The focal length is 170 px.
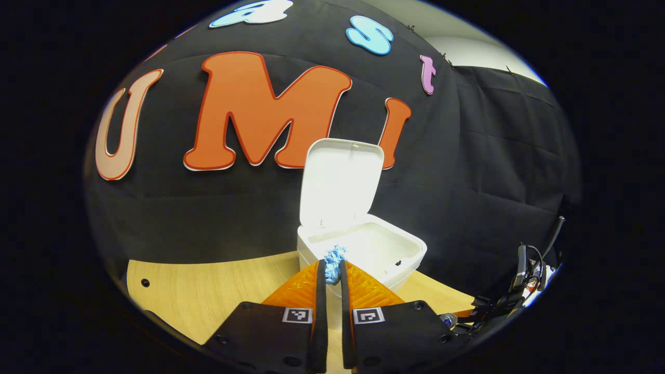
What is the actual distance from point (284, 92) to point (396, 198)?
1.979ft

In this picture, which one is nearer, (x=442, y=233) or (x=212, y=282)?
(x=212, y=282)

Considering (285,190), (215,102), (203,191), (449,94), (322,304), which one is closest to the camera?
(322,304)

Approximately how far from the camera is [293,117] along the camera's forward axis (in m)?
0.342

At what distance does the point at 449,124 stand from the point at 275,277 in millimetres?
1145

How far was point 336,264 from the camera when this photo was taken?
137mm

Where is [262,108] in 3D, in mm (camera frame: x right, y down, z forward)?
(-148, -203, 294)

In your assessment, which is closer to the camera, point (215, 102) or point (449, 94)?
point (215, 102)

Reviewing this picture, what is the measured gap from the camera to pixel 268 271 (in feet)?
1.526

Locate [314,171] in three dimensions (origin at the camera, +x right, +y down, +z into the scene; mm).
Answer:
(-31, -41, 286)

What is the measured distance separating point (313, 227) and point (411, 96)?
2.289ft

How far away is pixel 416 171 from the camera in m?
0.681

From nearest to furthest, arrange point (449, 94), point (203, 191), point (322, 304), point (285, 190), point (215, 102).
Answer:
point (322, 304)
point (215, 102)
point (203, 191)
point (285, 190)
point (449, 94)

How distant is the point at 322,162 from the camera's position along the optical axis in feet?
0.949

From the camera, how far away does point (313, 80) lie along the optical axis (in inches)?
12.57

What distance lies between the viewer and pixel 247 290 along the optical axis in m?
0.364

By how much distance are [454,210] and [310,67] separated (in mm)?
952

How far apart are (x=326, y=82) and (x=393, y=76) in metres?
0.323

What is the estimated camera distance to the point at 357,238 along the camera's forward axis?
0.373m

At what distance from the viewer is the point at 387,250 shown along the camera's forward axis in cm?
33.0

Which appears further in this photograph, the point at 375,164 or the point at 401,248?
the point at 375,164

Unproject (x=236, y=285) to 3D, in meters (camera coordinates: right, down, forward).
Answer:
(-0.290, 0.323, 0.366)

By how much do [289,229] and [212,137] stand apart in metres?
0.378
